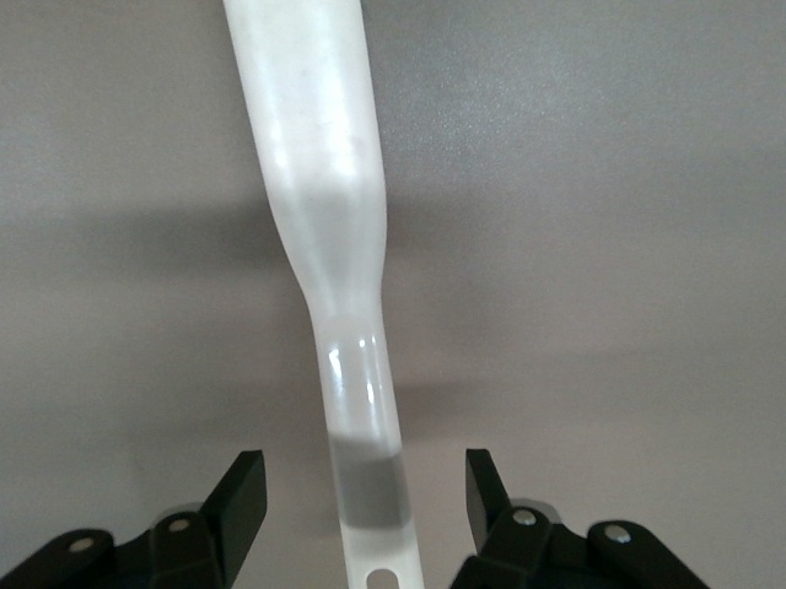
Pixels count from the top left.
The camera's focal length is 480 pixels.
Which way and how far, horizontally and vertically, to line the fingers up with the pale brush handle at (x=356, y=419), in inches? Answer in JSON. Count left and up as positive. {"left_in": 0.1, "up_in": 0.8}
